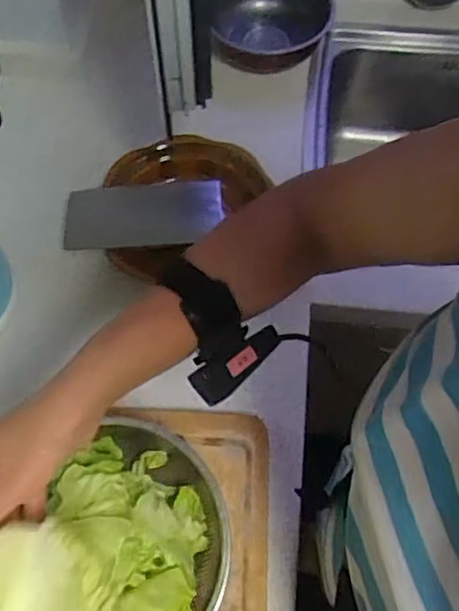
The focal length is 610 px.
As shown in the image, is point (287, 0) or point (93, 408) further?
point (287, 0)

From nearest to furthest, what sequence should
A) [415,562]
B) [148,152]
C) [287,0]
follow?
[415,562]
[148,152]
[287,0]

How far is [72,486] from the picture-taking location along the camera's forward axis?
0.543 metres

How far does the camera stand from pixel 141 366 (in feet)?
1.322

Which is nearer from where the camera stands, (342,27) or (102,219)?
(102,219)

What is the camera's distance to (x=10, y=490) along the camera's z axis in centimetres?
36.3

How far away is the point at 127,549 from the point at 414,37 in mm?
873

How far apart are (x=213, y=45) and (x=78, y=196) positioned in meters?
0.300

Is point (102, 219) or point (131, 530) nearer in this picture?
point (131, 530)

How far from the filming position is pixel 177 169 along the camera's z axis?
0.786 m

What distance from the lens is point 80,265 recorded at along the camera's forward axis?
0.733 metres

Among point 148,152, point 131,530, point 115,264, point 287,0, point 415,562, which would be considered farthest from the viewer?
point 287,0

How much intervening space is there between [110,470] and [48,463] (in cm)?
21.6

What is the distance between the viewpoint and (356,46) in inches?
38.28

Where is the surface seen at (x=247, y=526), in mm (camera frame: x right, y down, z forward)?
(17, 218, 612)

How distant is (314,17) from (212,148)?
0.361m

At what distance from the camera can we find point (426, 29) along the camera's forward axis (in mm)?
967

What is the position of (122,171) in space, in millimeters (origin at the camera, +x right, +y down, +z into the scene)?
(-138, -173, 764)

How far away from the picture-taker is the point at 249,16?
94.6 cm

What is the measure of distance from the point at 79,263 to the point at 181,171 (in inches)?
7.08

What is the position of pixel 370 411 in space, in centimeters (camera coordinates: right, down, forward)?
(9.2, 6.9, 40.6)

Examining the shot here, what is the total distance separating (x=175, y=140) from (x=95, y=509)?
1.551ft

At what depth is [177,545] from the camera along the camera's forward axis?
1.819 feet
